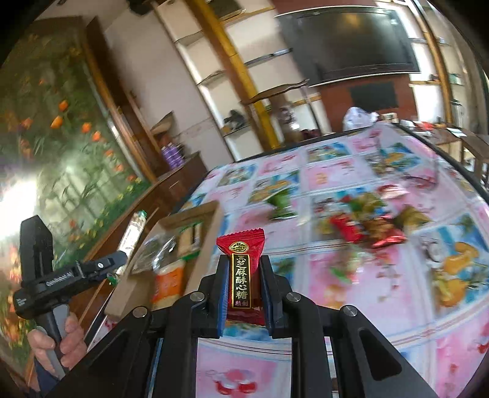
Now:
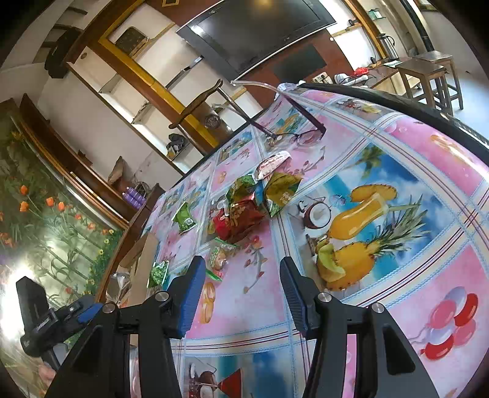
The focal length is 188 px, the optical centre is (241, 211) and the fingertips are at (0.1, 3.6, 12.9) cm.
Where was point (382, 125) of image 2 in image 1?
[474, 204]
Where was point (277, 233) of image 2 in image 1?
[405, 256]
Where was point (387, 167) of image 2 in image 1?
[476, 236]
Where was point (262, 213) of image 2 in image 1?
[403, 236]
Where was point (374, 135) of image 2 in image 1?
[470, 208]
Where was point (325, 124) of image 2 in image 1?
[436, 180]
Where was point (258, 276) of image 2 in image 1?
[392, 289]
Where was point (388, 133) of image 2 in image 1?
[477, 211]
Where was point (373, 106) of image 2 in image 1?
[467, 183]
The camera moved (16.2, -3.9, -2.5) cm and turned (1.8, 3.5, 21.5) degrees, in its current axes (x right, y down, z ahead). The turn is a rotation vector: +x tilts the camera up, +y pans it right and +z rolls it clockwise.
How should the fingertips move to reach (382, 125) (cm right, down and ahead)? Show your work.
Same point in image 1: (474, 204)
Lens distortion: too large to triangulate
Estimated depth: about 15.4 cm
Right of the camera: about 16.2 cm
Down from the camera: about -9.8 cm
Offset = (right, down, depth) - fingertips = (16.2, -9.8, 15.4) - (0.1, 3.6, 12.9) = (16.1, -13.4, 2.5) cm
Between the fingers? no
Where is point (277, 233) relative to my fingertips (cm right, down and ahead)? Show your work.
Same point in image 1: (405, 256)
Lens distortion: too large to triangulate
Estimated depth: about 19.6 cm
Right of the camera = (x - centre x) * depth / focal length = (277 - 241) * 19.6 / 188 = 3.8 cm
Down from the camera = (y - centre y) * depth / focal length = (233 - 211) * 19.6 / 188 = 2.3 cm
Offset = (right, down, depth) - fingertips = (3.8, 2.3, 19.6) - (0.1, 3.6, 12.9) = (3.7, -1.3, 6.7) cm
Between the fingers? no
